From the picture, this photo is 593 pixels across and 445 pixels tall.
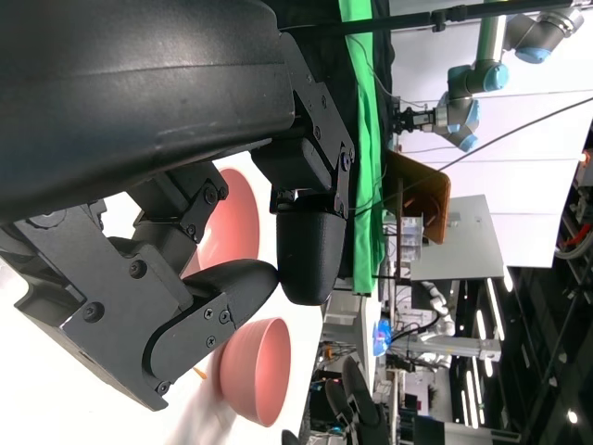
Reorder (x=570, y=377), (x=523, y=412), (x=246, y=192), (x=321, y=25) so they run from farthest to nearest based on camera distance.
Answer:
(x=523, y=412)
(x=570, y=377)
(x=321, y=25)
(x=246, y=192)

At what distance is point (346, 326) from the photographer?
4.996ft

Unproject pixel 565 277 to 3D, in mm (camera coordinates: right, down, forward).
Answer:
(3288, 687, 4524)

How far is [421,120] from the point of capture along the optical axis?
1396mm

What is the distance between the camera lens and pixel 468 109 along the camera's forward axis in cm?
128.8

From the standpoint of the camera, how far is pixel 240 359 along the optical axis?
0.400 meters

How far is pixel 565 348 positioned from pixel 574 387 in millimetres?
444

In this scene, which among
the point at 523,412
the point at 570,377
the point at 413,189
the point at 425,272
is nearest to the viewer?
the point at 413,189

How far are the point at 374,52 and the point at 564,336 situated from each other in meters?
4.870

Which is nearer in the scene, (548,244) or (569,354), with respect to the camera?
(548,244)

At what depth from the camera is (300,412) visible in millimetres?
762

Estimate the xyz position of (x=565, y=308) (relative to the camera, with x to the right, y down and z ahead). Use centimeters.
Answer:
(323.0, 105.0, 444.4)

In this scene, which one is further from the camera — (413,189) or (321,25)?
(413,189)

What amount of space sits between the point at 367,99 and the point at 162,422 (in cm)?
89.1

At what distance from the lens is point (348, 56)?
890 millimetres

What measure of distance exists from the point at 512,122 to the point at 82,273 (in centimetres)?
223.7

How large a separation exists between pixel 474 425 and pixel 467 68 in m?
5.356

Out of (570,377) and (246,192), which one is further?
(570,377)

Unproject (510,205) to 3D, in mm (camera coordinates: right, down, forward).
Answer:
(1192, -98, 2075)

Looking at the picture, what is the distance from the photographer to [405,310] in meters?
3.321

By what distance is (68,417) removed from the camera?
9.06 inches

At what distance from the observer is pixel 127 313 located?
8.1cm

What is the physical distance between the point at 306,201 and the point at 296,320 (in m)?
0.624
